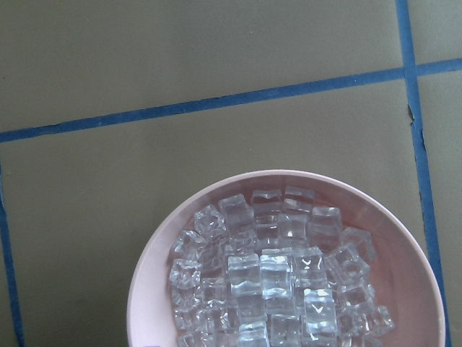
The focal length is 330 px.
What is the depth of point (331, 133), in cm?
30.4
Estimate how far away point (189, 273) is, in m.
0.27
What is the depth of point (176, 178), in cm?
31.9
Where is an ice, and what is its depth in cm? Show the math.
Pixel: (275, 269)
Edge pixels: (273, 255), (277, 297)
Span in pixels = sqrt((277 - 273)^2 + (297 - 255)^2) = 42 px
Real span ≈ 3.3 cm
Distance = focal length * real span / span in pixels = 330 * 3.3 / 42 = 25.9 cm
